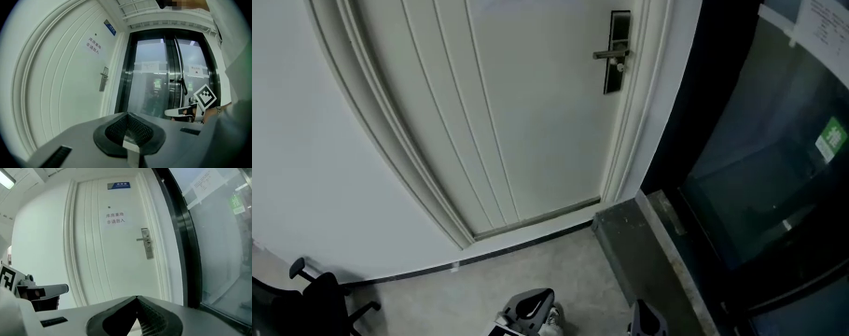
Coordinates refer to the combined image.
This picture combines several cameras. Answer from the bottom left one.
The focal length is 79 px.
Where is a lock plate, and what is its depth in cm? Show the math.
Location: (147, 242)
Endpoints: (141, 229), (149, 259)
Size in pixels = sqrt((149 - 141)^2 + (259 - 229)^2) = 31 px
Actual size ≈ 33.0 cm
Distance = focal length * actual size / size in pixels = 79 * 33.0 / 31 = 84.1 cm
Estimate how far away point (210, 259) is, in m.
0.60
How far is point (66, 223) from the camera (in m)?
0.63
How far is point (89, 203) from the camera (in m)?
0.72
